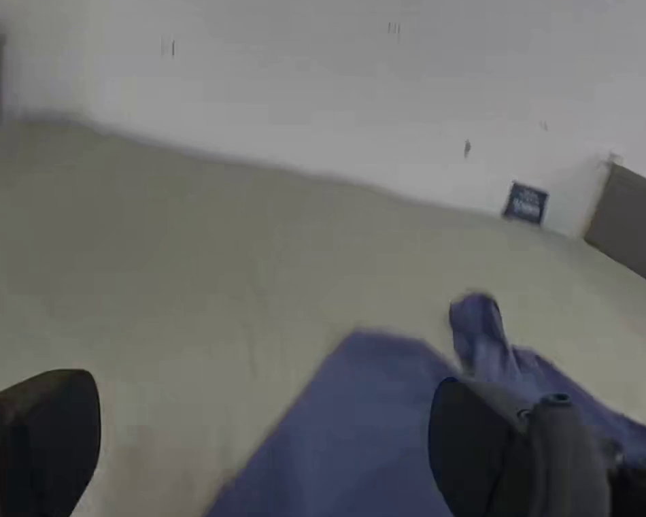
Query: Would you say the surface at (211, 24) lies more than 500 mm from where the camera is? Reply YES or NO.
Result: YES.
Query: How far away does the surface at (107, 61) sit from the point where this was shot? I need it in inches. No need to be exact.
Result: 37 in.
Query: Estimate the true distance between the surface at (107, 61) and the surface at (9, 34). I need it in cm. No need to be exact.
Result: 42 cm.
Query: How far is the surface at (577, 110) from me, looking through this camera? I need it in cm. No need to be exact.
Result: 114 cm.
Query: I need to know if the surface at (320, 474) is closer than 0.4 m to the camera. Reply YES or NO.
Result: YES.
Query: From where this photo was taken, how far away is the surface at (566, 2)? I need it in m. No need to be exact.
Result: 0.95 m.
